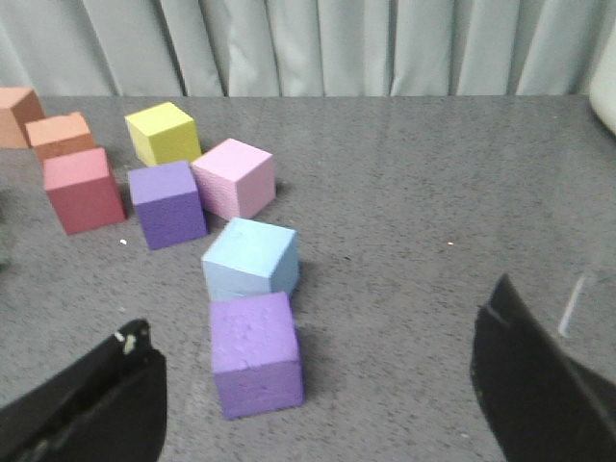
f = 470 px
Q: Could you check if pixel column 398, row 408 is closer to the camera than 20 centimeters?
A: no
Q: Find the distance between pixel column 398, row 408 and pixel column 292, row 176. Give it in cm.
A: 31 centimeters
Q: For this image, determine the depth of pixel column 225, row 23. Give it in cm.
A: 69 centimeters
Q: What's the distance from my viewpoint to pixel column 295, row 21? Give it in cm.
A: 67 centimeters
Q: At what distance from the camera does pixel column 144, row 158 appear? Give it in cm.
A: 59 centimeters
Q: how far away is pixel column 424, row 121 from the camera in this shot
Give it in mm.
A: 669 millimeters
